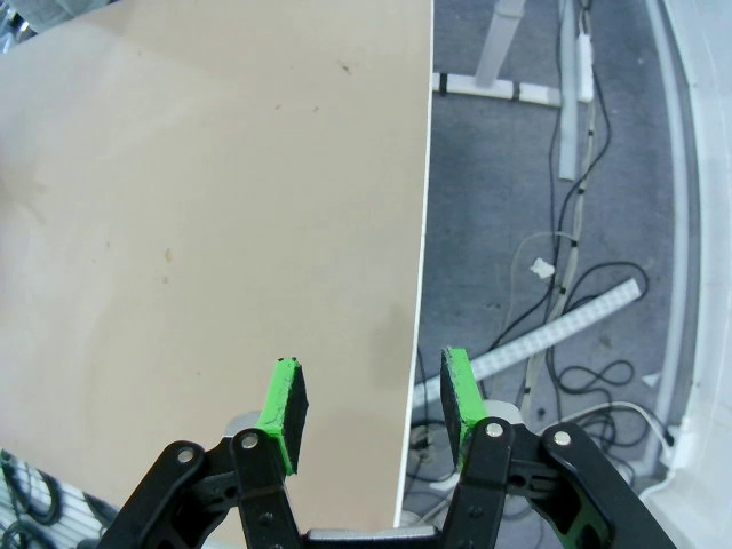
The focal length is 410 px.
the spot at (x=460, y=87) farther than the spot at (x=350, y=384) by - 0.837m.
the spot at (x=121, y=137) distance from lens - 0.351m.
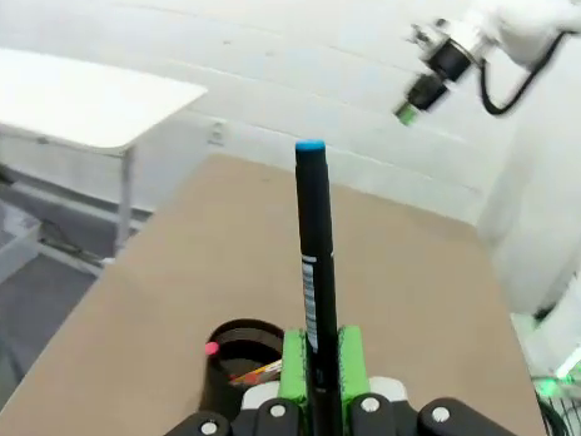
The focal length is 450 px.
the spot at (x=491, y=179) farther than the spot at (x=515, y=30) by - 1.185m.
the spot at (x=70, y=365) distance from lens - 0.416m.
